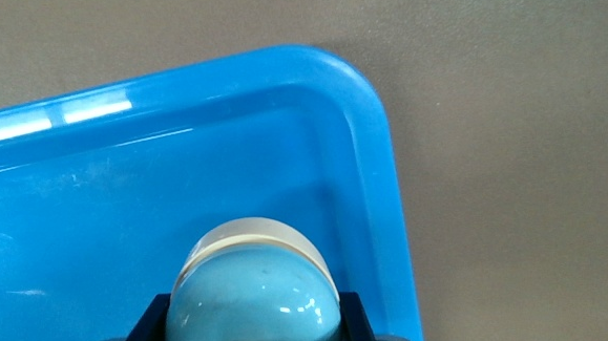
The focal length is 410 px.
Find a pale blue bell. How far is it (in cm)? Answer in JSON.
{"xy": [254, 314], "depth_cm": 11.8}
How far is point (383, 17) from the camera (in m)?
0.171
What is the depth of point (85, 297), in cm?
20.0
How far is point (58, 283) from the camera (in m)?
0.199
